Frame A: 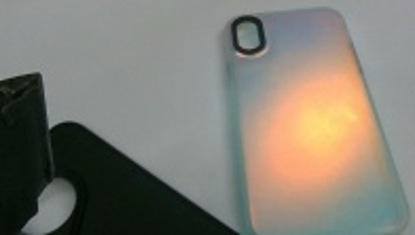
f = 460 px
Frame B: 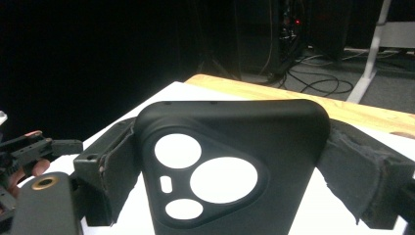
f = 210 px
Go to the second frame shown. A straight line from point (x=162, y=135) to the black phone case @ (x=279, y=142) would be 4 centimeters long.
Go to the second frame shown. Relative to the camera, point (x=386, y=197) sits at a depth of 6 centimeters.
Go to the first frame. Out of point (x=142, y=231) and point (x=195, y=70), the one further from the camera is point (x=195, y=70).
